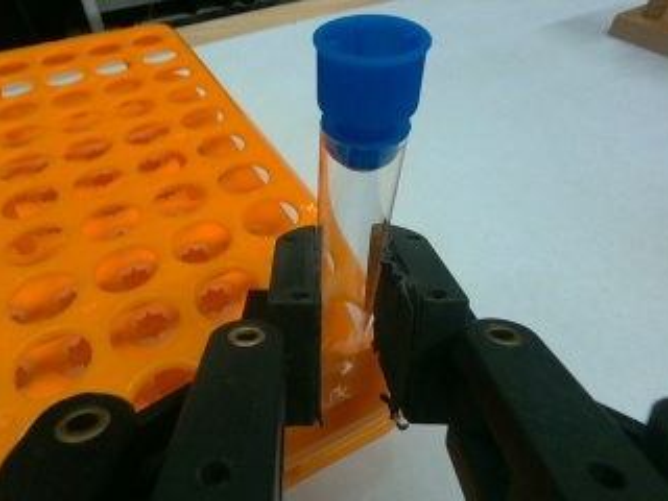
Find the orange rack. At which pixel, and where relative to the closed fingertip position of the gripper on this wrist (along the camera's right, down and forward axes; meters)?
[74, 209], offset (-0.088, -0.021, 0.029)

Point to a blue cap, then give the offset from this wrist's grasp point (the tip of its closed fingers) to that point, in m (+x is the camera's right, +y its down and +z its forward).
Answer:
[368,94], offset (0.002, -0.026, -0.060)

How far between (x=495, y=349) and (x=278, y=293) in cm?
3.6

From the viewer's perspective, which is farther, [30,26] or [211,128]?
[30,26]

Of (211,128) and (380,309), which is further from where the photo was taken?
(211,128)

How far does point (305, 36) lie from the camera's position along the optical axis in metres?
0.355

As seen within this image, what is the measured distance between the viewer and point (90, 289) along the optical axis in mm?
121

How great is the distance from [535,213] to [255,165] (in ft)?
0.445

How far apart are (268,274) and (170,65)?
0.145 m

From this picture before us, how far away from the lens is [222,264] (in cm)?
12.9

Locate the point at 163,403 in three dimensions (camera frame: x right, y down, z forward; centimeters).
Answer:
(-2.7, 2.4, 6.9)

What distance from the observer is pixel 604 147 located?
0.850 feet

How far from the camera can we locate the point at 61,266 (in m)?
0.126

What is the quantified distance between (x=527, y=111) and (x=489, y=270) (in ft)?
0.457

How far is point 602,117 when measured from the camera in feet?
0.918

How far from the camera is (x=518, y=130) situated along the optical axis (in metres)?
0.269

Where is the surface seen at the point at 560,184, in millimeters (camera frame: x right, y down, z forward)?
(114, -33, 235)

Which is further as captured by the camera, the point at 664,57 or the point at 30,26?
the point at 30,26

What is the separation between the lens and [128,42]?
0.767 feet
